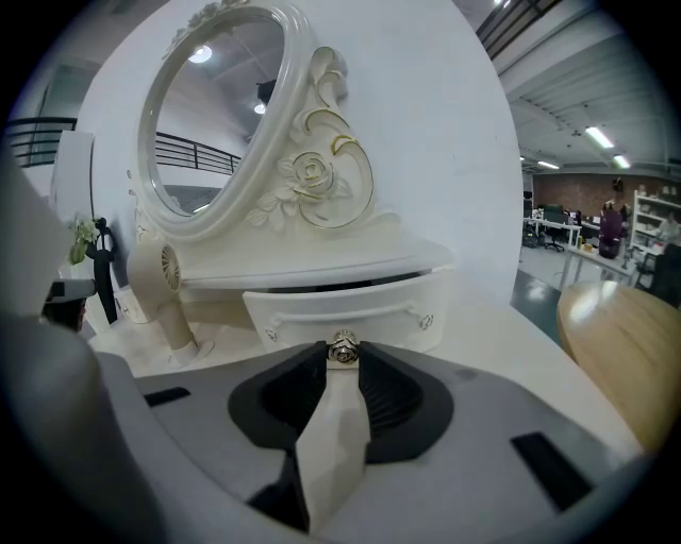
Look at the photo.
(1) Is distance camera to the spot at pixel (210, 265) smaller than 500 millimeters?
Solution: yes
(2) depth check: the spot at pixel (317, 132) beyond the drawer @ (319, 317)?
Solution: yes
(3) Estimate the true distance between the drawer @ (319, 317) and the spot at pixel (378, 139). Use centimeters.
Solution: 25.9 centimeters
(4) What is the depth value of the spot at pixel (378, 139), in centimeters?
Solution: 20.4 centimeters
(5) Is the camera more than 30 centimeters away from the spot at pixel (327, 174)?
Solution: no
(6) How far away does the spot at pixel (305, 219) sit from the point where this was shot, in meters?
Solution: 0.236 meters
